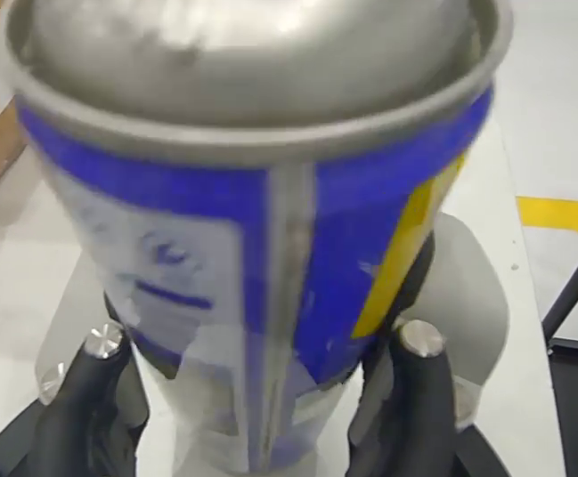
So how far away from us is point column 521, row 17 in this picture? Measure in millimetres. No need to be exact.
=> 1775
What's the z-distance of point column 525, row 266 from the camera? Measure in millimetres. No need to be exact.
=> 218
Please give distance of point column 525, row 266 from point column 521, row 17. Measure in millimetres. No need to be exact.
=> 1982
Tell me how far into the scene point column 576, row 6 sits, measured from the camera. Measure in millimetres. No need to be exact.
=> 1808
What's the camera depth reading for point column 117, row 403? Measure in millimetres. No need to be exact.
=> 81
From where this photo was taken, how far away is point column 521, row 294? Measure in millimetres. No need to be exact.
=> 208
